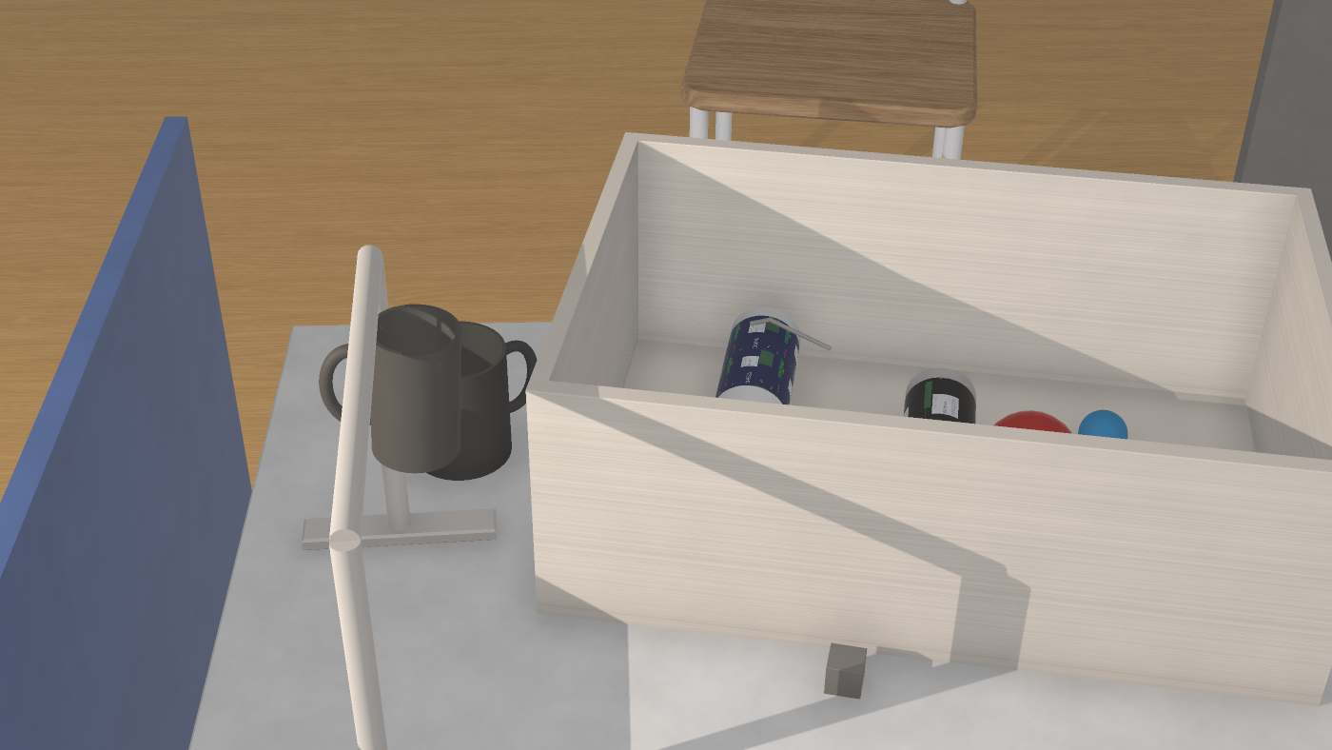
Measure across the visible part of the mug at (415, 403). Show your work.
Actual size ≈ 12.4 cm
Opposite edges: (414, 472), (417, 305)
Size in the image = √((417 - 414)² + (472 - 305)²) = 167 px
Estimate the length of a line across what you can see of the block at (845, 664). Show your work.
Actual size ≈ 3.8 cm
Opposite edges: (841, 696), (849, 645)
Size in the image = √((849 - 841)² + (696 - 645)²) = 52 px
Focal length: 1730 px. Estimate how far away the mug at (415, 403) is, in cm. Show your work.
Distance from the camera = focal length × actual size / size in the image = 1730 × 12.4 / 167 = 128.5 cm
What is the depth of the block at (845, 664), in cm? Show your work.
Distance from the camera = focal length × actual size / size in the image = 1730 × 3.8 / 52 = 126.4 cm
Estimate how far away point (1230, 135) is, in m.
3.443
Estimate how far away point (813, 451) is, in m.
1.237
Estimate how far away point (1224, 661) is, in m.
1.288
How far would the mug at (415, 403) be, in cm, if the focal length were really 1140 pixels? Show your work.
Distance from the camera = focal length × actual size / size in the image = 1140 × 12.4 / 167 = 84.6 cm
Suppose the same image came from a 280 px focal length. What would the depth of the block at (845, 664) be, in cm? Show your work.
Distance from the camera = focal length × actual size / size in the image = 280 × 3.8 / 52 = 20.5 cm
